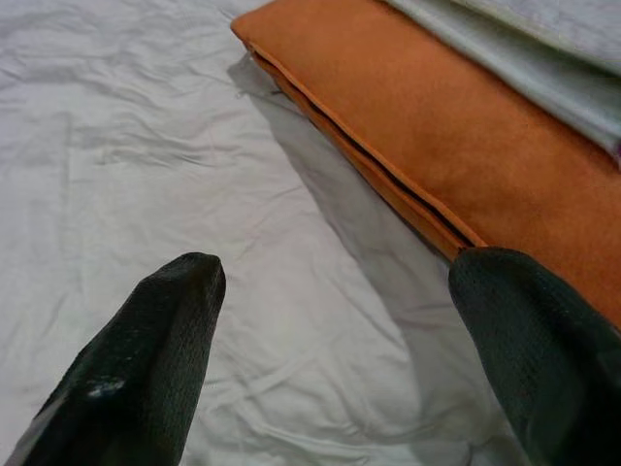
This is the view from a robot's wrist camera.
What distance is there between the pillow at pixel 465,127 and the spot at pixel 533,141? Spell it out.
forty millimetres

What distance is there between the spot at pixel 496,103 and the spot at pixel 186,296? Spell it out.
two hundred thirty-nine millimetres

What distance is there between the spot at pixel 56,297 and the spot at pixel 338,279? Spell it out.
two hundred forty-four millimetres

What distance is there between the spot at pixel 37,90 and the spot at pixel 529,425? Spell it out.
five hundred fifty-seven millimetres

Give me the range from the camera to the spot at pixel 496,103. Spell it out.
two hundred forty-five millimetres

Depth reading at the pillow at pixel 465,127? Spell it out.
two hundred forty-five millimetres

how about the spot at pixel 186,296, is it farther than 30 millimetres from the camera
Reply YES or NO.
YES

Check: the spot at pixel 37,90 nearer than 300 millimetres to camera? Reply YES or NO.
NO

